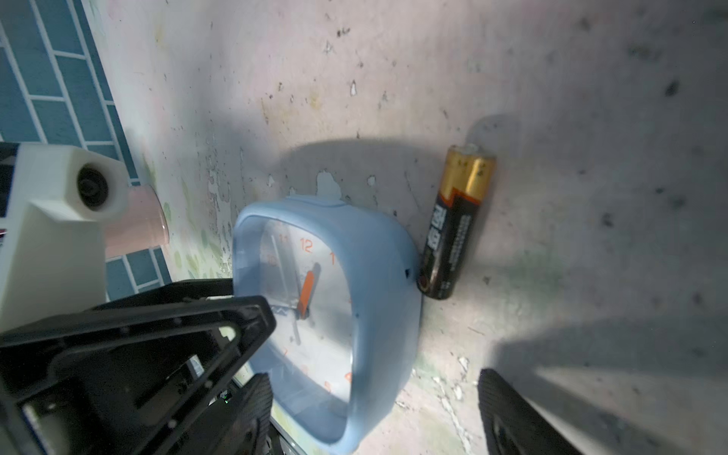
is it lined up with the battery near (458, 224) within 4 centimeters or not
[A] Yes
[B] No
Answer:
[B]
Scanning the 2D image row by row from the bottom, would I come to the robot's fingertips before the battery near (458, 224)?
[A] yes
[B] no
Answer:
[A]
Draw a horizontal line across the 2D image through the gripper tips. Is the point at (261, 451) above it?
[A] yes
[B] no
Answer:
[B]
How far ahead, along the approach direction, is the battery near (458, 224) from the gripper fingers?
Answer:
1.3 centimeters
